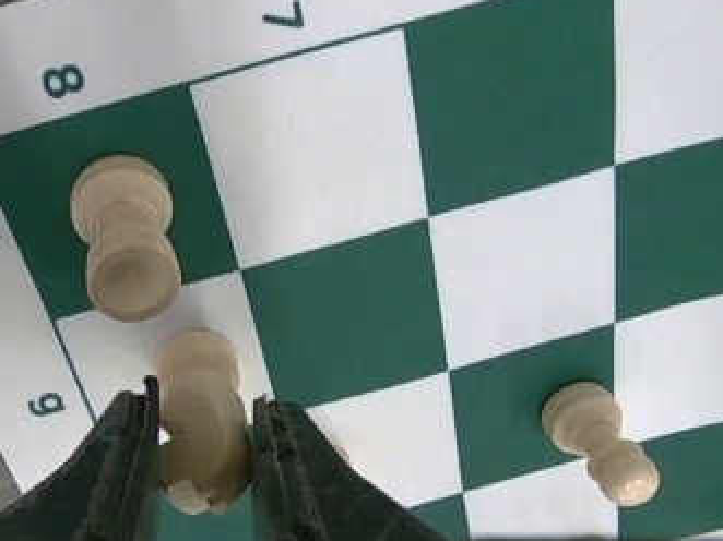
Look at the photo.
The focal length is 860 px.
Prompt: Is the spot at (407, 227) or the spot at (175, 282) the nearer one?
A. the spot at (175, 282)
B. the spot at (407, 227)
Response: A. the spot at (175, 282)

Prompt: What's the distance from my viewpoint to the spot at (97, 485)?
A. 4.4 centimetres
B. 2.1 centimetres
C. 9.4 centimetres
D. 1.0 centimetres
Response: C. 9.4 centimetres

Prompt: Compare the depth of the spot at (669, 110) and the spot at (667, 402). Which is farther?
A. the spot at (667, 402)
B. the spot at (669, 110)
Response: A. the spot at (667, 402)

